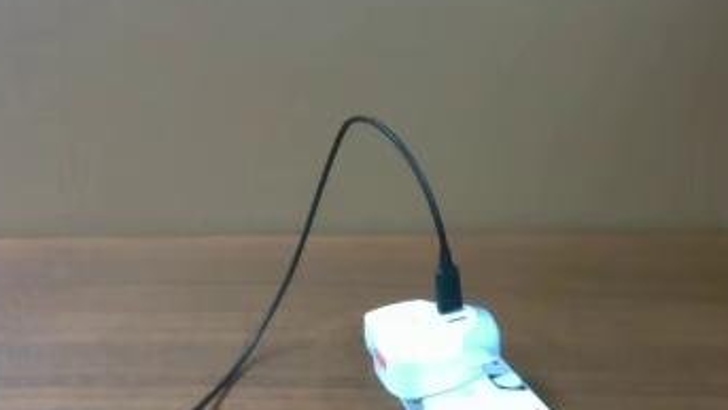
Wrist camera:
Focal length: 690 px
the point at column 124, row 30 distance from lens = 60.9 centimeters
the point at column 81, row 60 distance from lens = 62.1 centimeters
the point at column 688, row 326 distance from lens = 46.5 centimeters
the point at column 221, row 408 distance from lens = 41.6 centimeters
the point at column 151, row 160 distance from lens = 65.0 centimeters
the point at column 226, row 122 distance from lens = 62.9 centimeters
